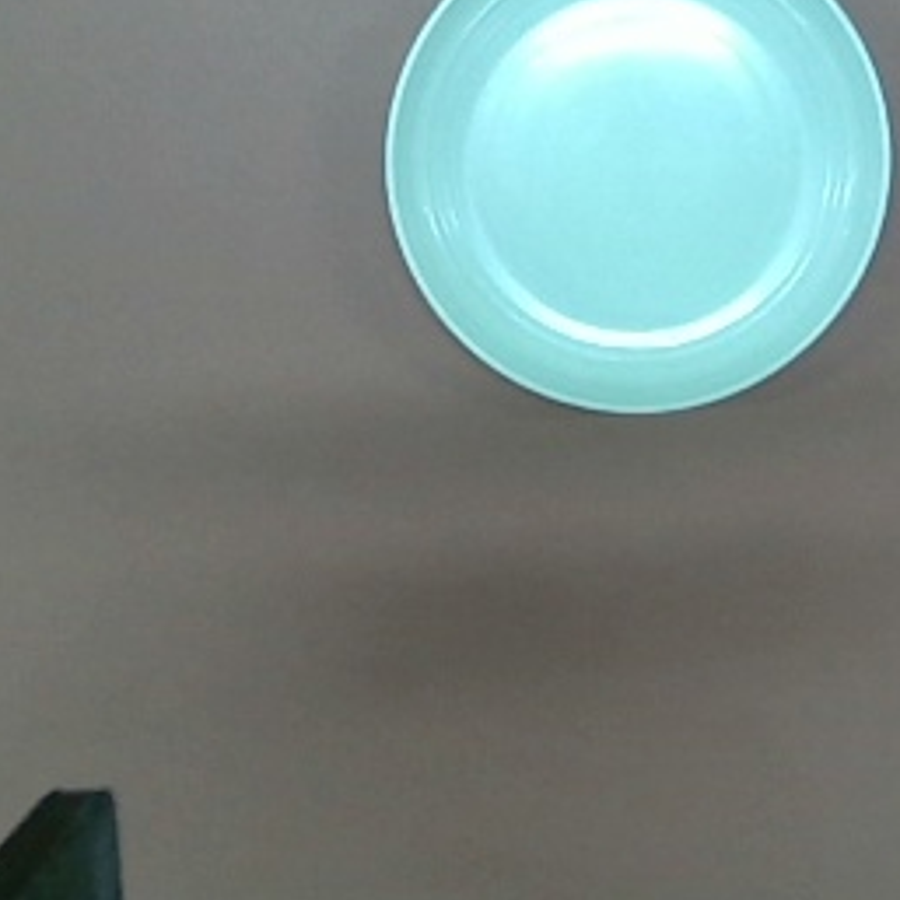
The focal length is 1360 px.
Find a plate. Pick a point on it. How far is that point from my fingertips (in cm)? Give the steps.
Where the fingertips would meet: pixel (524, 819), depth ~ 16.4 cm
Plate: pixel (642, 159), depth ~ 55.2 cm
Ahead = object depth - fingertip depth = 55.2 - 16.4 = 38.8 cm
Right of the fingertips ~ 2.4 cm
Down from the fingertips ~ -12.2 cm
Distance = sqrt(ahead**2 + right**2 + down**2) = sqrt(38.8**2 + 2.4**2 + (-12.2)**2) = 40.7 cm
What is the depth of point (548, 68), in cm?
54.5
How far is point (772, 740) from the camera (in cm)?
59.3
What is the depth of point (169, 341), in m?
0.560
